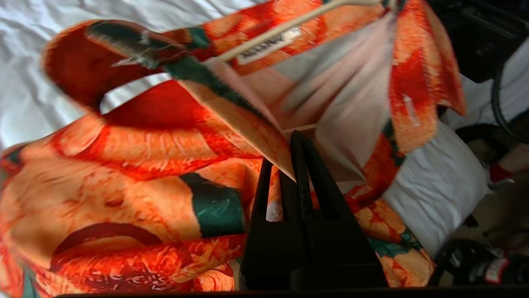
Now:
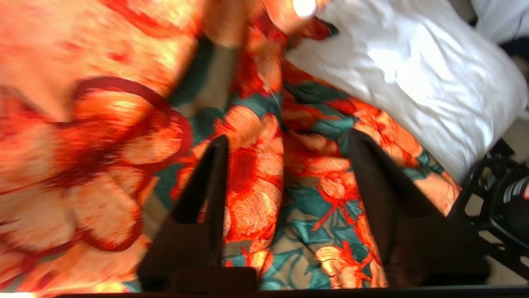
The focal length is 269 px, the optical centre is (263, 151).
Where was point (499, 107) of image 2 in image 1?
[465, 195]
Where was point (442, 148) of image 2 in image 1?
[421, 227]
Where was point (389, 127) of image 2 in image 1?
[379, 207]
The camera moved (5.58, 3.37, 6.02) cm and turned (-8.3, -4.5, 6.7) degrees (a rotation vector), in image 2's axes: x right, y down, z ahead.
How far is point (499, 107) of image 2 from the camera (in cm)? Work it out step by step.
In image 1: (465, 195)
Lens distortion: small
With the camera's turn undone = (465, 195) rotated by (8.3, 4.5, -6.7) degrees = (500, 131)
Disparity in y = 131 - 107 = 24 px
Pixels from centre = 131 - 151 = -20 px
Depth = (focal length × move down - pixels from centre × move ahead) / disparity = (269 × 3.37 - (-20) × 6.02) / 24 = (906.53 - (-120.4)) / 24 = 1026.93 / 24 = 42.8 cm
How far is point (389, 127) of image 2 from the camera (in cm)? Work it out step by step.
In image 1: (379, 207)
Lens distortion: small
With the camera's turn undone = (379, 207) rotated by (8.3, 4.5, -6.7) degrees = (407, 153)
Disparity in y = 153 - 127 = 26 px
Pixels from centre = 153 - 151 = 2 px
Depth = (focal length × move down - pixels from centre × move ahead) / disparity = (269 × 3.37 - 2 × 6.02) / 26 = (906.53 - 12.04) / 26 = 894.49 / 26 = 34.4 cm
